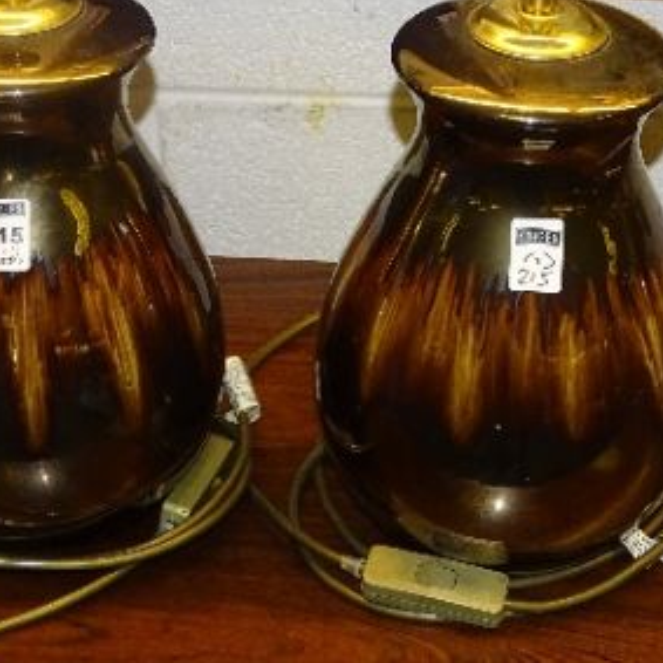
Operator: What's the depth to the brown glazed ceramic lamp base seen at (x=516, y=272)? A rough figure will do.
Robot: 101 centimeters
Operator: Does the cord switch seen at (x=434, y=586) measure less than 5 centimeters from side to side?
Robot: Yes
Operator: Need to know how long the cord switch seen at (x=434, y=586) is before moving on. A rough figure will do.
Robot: 6 centimeters
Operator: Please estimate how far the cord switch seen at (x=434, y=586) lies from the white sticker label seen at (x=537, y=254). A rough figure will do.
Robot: 16 centimeters
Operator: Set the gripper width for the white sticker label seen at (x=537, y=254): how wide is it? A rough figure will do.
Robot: 2 centimeters
